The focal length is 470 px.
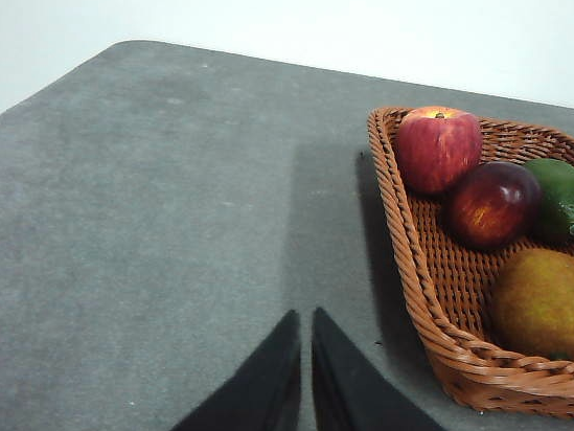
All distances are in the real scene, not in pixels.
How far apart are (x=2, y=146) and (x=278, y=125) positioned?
253 millimetres

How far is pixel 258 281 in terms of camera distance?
0.302m

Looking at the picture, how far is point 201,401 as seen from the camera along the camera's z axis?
0.229 m

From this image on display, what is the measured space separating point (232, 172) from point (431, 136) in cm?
16.9

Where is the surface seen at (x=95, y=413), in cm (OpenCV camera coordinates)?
(-8.5, 8.9, 21.8)

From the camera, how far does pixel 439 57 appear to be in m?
0.683

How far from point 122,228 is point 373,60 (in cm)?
49.5

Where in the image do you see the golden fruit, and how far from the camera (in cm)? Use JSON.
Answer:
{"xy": [550, 305], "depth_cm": 25.1}

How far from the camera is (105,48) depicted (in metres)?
0.704

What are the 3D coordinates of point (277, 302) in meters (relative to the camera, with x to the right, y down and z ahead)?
(-0.006, 0.053, 0.289)

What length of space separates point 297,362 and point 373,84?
2.046 ft

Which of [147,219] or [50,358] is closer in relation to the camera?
[50,358]

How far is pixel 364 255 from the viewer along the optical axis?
338 mm

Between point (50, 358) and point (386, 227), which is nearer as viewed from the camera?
point (50, 358)

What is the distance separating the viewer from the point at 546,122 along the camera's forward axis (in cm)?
63.7

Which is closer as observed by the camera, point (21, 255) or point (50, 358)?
point (50, 358)

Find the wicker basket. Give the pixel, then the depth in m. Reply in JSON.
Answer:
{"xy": [425, 303], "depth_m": 0.214}

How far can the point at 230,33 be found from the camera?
26.87 inches

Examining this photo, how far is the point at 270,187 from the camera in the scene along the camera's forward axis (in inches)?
15.77
